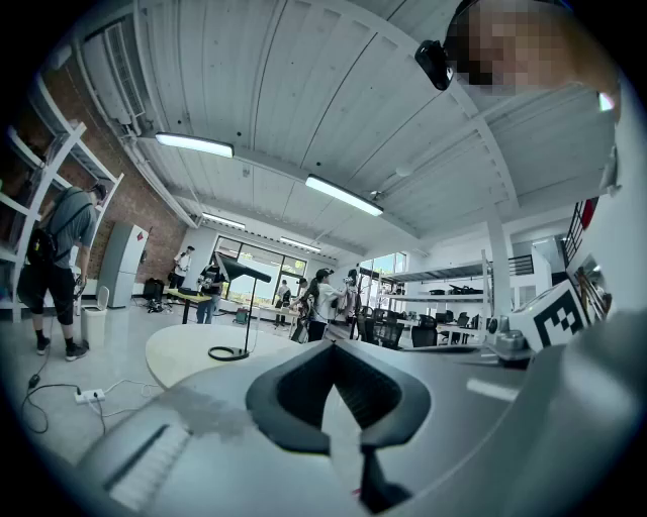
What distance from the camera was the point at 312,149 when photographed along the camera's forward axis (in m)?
1.539

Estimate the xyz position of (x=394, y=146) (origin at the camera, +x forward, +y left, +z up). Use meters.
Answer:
(1.289, -0.706, 1.187)

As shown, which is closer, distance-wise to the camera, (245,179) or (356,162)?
(356,162)

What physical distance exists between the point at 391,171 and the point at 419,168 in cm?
32.3

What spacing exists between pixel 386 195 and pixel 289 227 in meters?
2.288

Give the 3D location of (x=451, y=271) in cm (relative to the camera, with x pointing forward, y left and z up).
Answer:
(181.7, -177.5, -14.7)

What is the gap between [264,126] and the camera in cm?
127.8

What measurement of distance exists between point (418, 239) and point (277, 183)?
274.1 cm

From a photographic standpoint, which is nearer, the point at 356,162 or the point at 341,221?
the point at 356,162

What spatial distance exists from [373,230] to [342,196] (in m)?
1.545

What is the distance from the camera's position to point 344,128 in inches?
48.27

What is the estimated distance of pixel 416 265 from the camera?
20.095 feet

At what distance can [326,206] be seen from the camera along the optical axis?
8.677 ft

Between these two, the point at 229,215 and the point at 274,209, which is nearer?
the point at 274,209

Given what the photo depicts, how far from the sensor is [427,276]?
2219 mm

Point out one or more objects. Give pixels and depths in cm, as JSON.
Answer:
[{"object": "lamp", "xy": [238, 269], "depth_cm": 60.8}]

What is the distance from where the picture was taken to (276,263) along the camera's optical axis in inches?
190.32

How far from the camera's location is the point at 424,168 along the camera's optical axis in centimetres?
140.7
